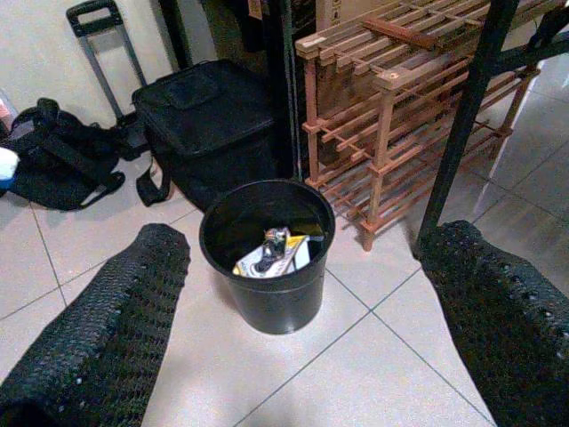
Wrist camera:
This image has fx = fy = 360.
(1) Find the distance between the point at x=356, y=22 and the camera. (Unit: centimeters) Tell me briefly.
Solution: Maybe 74.4 centimetres.
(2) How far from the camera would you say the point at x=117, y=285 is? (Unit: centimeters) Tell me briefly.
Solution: Approximately 6.9 centimetres.
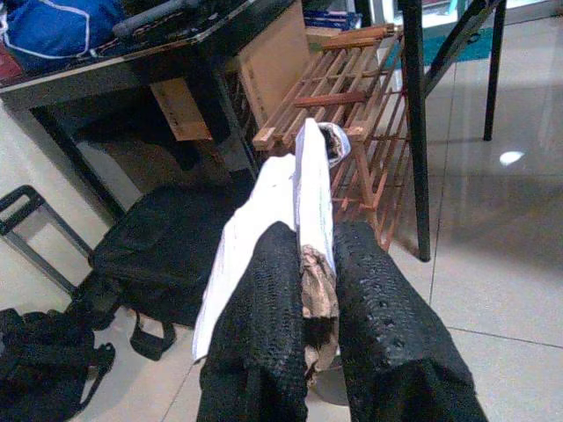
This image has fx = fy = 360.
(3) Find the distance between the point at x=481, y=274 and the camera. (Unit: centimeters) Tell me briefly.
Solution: Maybe 90.3 centimetres.
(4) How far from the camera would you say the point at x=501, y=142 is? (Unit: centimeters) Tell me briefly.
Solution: Approximately 120.8 centimetres.
